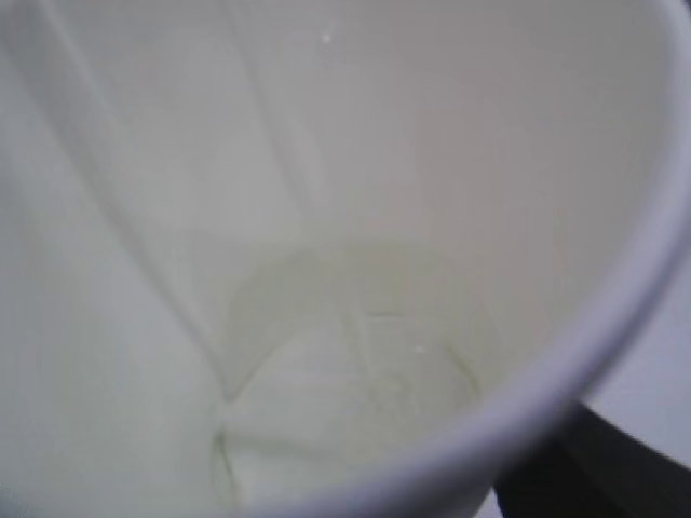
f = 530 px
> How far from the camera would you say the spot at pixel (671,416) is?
I'd estimate 26.9 centimeters.
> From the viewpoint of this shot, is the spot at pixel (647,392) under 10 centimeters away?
no
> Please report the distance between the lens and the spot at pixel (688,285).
I'd estimate 31.9 centimeters.
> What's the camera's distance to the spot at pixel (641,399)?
The depth is 27.7 centimeters.
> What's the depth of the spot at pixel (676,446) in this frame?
Maybe 25.9 centimeters.
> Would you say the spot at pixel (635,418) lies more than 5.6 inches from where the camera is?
yes
